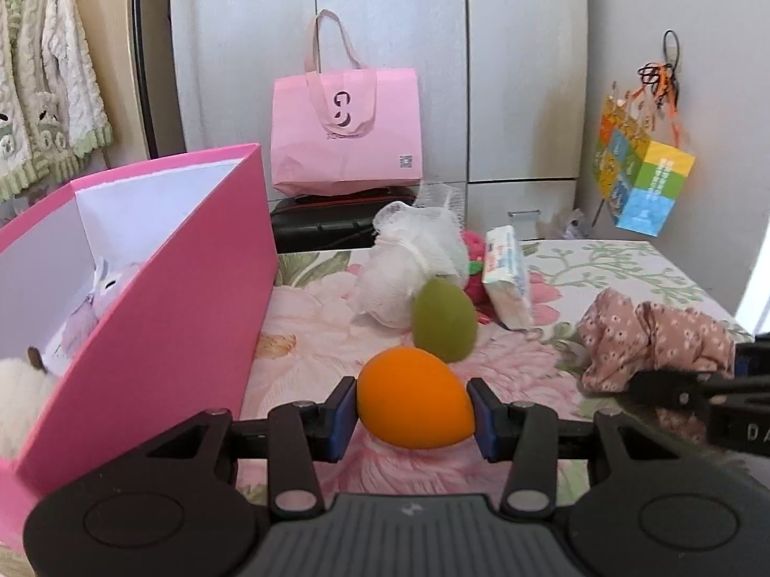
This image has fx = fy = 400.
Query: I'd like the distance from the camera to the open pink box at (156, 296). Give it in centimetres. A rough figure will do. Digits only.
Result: 12
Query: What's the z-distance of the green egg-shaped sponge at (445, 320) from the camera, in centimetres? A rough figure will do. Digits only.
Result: 23
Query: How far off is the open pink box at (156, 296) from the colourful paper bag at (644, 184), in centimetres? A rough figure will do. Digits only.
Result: 76
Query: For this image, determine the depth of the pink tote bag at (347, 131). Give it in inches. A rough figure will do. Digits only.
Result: 30
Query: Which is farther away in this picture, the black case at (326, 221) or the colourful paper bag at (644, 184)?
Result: black case
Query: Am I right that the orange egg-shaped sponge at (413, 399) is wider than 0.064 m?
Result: no
